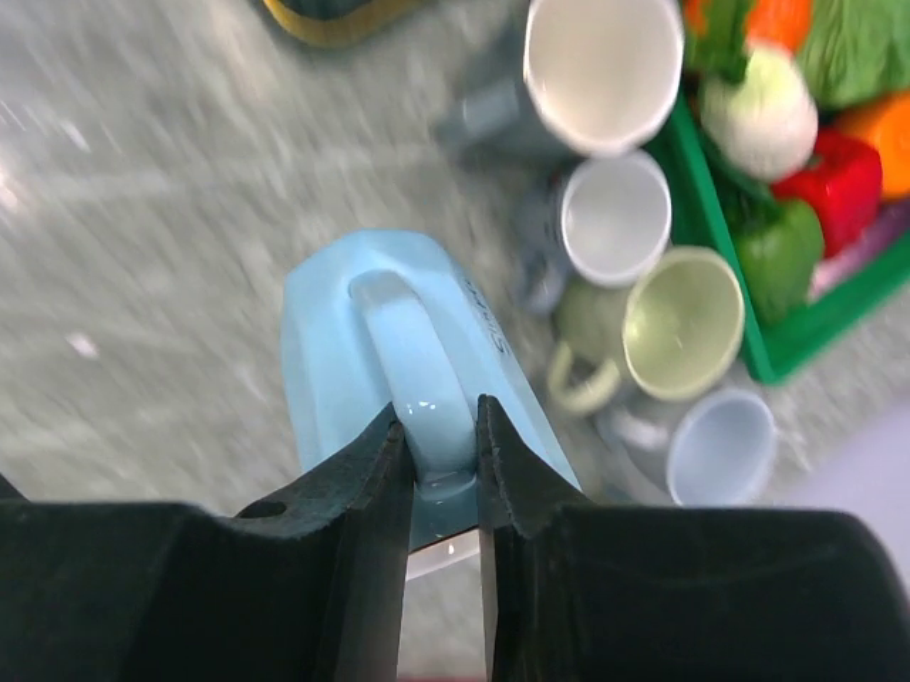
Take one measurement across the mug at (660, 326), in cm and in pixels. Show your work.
True size ≈ 11.5 cm
Edges: (558, 342), (742, 314)
Apparent size = √((742 - 558)² + (342 - 314)²) = 186 px
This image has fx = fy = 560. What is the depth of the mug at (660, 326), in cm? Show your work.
Distance = focal length · true size / apparent size = 560 · 11.5 / 186 = 34.6 cm
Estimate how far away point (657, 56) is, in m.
0.26
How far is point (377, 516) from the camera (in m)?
0.07
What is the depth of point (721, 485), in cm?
36.9
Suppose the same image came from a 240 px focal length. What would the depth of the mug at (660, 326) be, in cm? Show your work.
Distance = focal length · true size / apparent size = 240 · 11.5 / 186 = 14.8 cm
